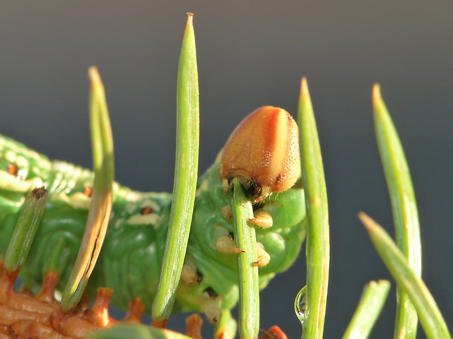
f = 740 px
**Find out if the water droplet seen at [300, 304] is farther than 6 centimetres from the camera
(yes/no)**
no

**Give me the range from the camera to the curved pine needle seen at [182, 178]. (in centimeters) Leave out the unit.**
4.1

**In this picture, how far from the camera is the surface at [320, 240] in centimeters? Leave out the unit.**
3.9

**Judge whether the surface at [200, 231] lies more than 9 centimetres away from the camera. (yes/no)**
no

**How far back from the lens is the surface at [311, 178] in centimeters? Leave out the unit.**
3.9

